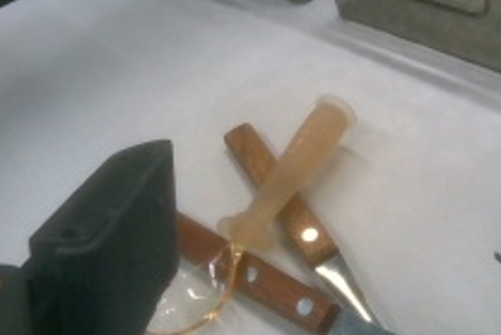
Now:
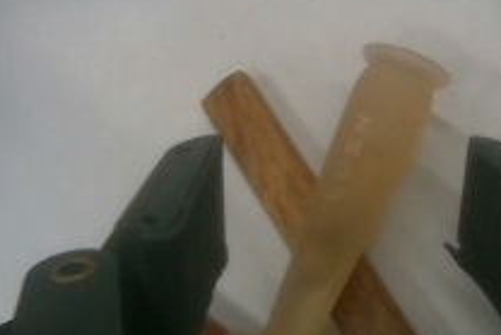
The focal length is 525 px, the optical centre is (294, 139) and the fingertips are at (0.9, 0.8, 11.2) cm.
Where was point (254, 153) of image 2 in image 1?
[250, 155]
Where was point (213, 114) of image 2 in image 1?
[229, 141]
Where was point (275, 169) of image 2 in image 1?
[261, 160]
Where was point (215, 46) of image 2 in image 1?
[234, 119]
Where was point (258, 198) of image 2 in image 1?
[248, 175]
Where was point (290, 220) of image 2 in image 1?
[264, 178]
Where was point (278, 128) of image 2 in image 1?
[264, 146]
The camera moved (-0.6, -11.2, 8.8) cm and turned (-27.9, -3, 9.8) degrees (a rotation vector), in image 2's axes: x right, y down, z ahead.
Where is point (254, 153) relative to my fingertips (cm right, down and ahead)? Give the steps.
Same point in image 1: (250, 155)
Lens distortion: small
Corrected for the turn = (250, 155) rotated by (27.9, 3, -9.8) degrees = (255, -111)
Shift in y = -111 - 153 = -264 px
Pixels from centre = -111 - 139 = -250 px
Depth = (focal length × move down - pixels from centre × move ahead) / shift = (525 × (-11.2) - (-250) × 8.8) / (-264) = (-5880 - (-2200)) / (-264) = -3680 / (-264) = 13.9 cm
Right of the camera = (x - centre x) × depth / focal length = (254 - 294) × 13.9 / 525 = -1.1 cm
Down from the camera = (y - centre y) × depth / focal length = (153 - 139) × 13.9 / 525 = 0.4 cm
Offset = (right, down, depth) - fingertips = (-1.1, 0.4, 13.9) - (0.9, 0.8, 11.2) = (-2.0, -0.4, 2.7) cm
Would the fingertips close on that exact spot? no
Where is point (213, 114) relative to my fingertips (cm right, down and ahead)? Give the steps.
Same point in image 1: (229, 141)
Lens distortion: small
Corrected for the turn = (229, 141) rotated by (27.9, 3, -9.8) degrees = (228, -123)
Shift in y = -123 - 114 = -237 px
Pixels from centre = -123 - 139 = -262 px
Depth = (focal length × move down - pixels from centre × move ahead) / shift = (525 × (-11.2) - (-262) × 8.8) / (-237) = (-5880 - (-2305.6)) / (-237) = -3574.4 / (-237) = 15.1 cm
Right of the camera = (x - centre x) × depth / focal length = (213 - 294) × 15.1 / 525 = -2.3 cm
Down from the camera = (y - centre y) × depth / focal length = (114 - 139) × 15.1 / 525 = -0.7 cm
Offset = (right, down, depth) - fingertips = (-2.3, -0.7, 15.1) - (0.9, 0.8, 11.2) = (-3.2, -1.5, 3.9) cm
Would the fingertips close on that exact spot? no
